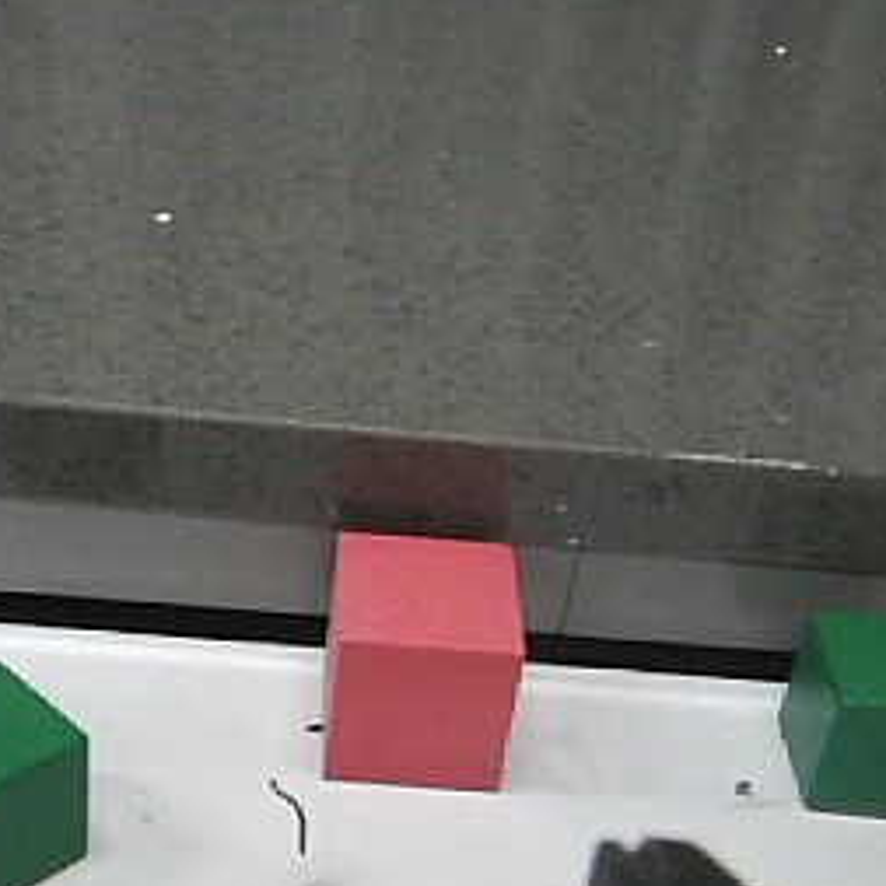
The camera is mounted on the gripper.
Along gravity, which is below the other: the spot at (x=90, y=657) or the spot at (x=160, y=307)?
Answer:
the spot at (x=90, y=657)
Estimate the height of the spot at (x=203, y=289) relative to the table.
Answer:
96 millimeters
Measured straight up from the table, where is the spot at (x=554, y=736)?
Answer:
0 millimeters
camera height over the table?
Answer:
381 millimeters
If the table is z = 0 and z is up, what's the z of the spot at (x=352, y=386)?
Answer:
94 millimeters
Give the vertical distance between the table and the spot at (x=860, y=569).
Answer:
53 millimeters
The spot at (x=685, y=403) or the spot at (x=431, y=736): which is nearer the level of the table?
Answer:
the spot at (x=431, y=736)
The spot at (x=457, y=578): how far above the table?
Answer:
60 millimeters
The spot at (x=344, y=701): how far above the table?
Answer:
35 millimeters
